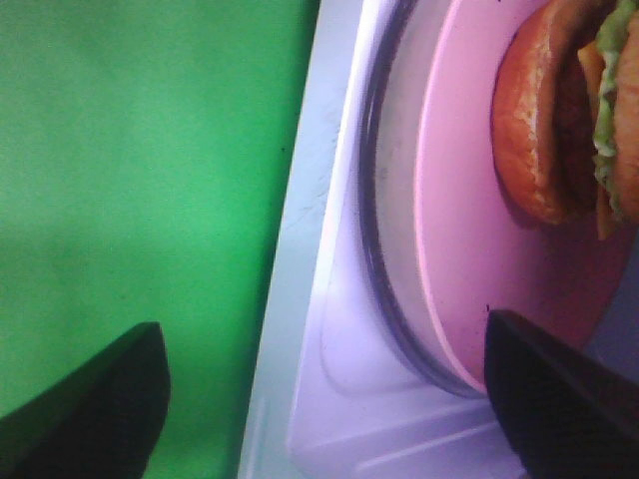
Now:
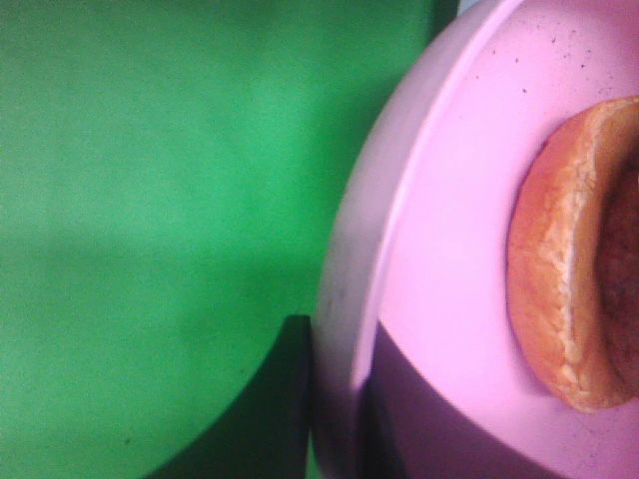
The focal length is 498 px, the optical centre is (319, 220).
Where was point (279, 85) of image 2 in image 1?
out of view
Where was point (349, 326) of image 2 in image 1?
moved
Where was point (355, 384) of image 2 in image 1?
moved
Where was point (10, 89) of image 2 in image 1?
out of view
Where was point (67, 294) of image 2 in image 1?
out of view
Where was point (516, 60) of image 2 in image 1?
out of view
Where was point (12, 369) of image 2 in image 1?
out of view
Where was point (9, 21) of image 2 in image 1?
out of view
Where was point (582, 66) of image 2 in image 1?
out of view
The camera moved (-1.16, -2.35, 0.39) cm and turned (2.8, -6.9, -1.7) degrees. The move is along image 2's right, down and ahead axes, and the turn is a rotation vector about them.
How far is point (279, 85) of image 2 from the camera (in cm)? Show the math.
Same point in image 1: out of view, so can't triangulate
Estimated depth ~ 18.6 cm
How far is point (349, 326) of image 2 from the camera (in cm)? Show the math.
Same point in image 1: it moved, so can't triangulate
Estimated depth ~ 8.6 cm
